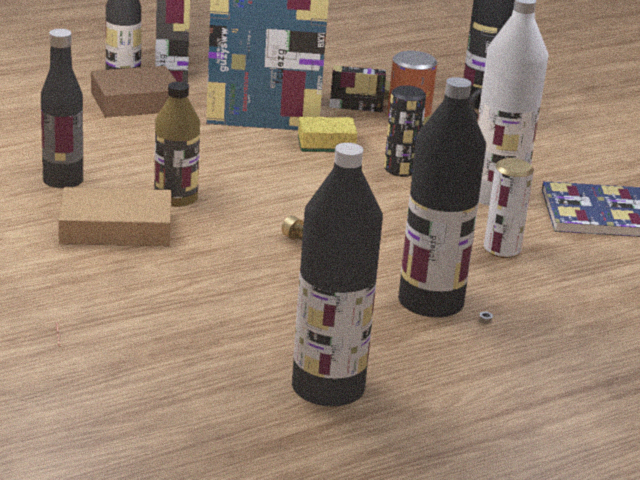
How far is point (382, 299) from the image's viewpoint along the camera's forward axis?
186.6cm

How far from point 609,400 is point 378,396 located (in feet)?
0.917

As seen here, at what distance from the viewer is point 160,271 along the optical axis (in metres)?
1.889

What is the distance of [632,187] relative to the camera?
2.179 meters

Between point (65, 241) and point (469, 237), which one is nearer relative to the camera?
point (469, 237)

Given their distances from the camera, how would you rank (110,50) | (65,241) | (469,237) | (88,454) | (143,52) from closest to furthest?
(88,454) → (469,237) → (65,241) → (110,50) → (143,52)

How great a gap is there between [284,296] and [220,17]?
569 mm

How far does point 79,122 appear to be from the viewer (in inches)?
80.47

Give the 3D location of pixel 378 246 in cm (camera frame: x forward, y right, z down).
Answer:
(157.6, 6.5, 0.7)

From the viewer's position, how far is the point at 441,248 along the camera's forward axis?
1.786m

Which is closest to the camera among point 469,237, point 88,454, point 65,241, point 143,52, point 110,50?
point 88,454

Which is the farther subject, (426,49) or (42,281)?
(426,49)

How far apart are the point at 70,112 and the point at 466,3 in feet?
3.790

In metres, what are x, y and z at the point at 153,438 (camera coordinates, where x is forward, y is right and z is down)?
(1.571, -0.185, 0.220)

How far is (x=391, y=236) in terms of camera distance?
6.626 ft

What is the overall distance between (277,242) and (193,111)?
22.3 centimetres

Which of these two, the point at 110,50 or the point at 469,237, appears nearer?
the point at 469,237

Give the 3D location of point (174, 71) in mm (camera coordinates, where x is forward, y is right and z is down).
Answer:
(2433, -250, -290)

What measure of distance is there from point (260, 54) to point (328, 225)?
0.772 metres

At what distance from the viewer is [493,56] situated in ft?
6.656

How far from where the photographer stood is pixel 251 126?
7.578 feet

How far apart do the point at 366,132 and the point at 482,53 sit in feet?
0.827

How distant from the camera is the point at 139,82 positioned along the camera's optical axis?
234.0cm
